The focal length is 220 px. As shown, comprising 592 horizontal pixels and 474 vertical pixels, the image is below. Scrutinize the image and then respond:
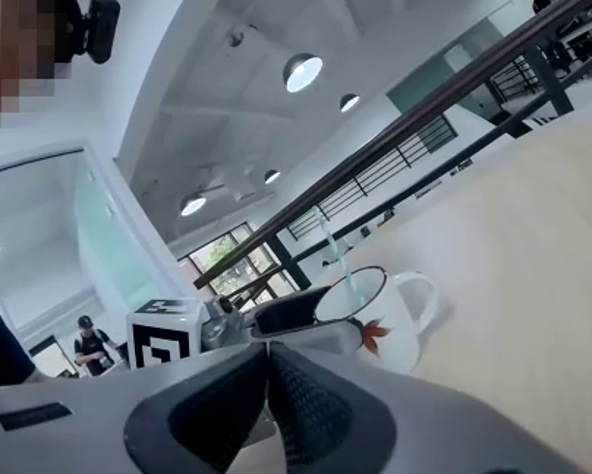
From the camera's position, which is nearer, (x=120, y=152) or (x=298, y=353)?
(x=298, y=353)

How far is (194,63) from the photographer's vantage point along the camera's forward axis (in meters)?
2.47

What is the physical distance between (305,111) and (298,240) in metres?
4.02

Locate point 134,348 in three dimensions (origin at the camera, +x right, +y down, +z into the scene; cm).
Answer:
(-12.9, 9.3, 14.2)

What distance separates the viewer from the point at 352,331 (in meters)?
0.15

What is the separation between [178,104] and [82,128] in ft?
7.32

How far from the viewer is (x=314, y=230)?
7.17 m

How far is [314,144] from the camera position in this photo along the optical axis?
6397 mm

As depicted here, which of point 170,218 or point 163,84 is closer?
point 163,84

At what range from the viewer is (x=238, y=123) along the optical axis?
15.003 ft

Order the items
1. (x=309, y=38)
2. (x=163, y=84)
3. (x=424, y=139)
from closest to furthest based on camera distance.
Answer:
1. (x=163, y=84)
2. (x=309, y=38)
3. (x=424, y=139)

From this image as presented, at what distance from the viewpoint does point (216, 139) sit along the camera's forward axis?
4508mm

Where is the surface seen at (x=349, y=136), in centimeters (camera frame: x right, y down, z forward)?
(157.2, -285.6, 598.6)

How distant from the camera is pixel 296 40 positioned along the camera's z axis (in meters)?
3.47

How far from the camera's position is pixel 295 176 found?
6947mm

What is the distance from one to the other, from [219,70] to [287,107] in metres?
2.74

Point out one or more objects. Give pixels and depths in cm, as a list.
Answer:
- cup (387,318): 17.0 cm

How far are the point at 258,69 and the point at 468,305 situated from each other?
4.64 metres
